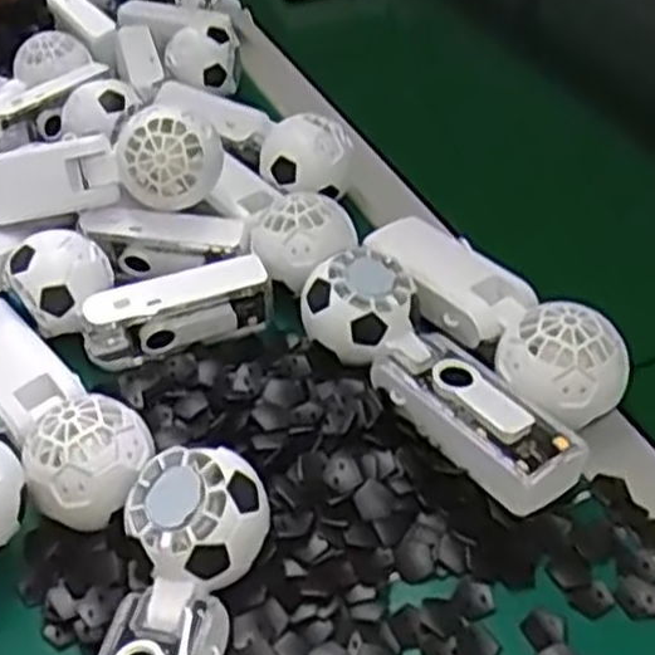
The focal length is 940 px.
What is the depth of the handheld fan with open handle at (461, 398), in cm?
48.7
